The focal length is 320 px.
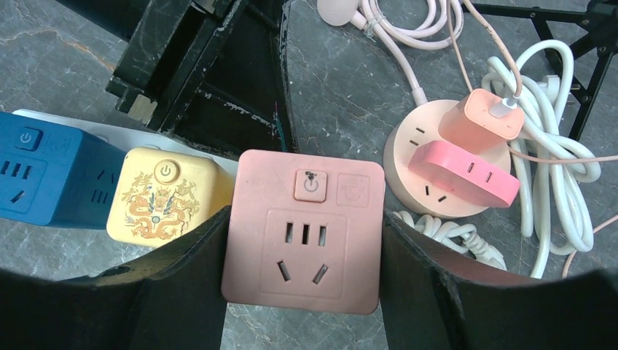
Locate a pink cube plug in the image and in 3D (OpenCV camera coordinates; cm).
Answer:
[302, 230], at (-0.2, 2.0, 11.7)

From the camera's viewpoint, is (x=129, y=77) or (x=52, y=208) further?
(x=52, y=208)

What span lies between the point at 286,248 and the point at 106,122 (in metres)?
0.25

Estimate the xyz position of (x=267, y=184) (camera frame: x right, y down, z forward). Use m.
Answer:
(-0.015, 0.003, 0.121)

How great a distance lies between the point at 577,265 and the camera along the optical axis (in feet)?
0.91

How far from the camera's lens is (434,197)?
0.25 meters

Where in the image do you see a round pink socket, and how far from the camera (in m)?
(405,157), 0.256 m

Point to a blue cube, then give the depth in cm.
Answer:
(51, 179), 17.8 cm

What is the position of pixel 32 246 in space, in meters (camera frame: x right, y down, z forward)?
(-0.224, 0.057, 0.254)

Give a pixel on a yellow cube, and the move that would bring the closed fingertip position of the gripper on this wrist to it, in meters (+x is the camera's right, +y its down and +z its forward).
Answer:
(164, 197), offset (-0.080, -0.005, 0.030)

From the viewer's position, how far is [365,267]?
0.380ft

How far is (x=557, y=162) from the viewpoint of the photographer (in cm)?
22.7

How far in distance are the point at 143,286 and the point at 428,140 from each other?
0.799 feet

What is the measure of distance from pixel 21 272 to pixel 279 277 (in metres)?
0.26

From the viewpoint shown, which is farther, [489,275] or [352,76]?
[352,76]

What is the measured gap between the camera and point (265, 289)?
11.4cm

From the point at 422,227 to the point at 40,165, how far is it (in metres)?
0.26

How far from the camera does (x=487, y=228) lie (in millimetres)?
277

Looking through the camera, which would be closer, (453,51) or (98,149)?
(98,149)

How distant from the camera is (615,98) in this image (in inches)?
12.26

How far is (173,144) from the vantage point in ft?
0.89
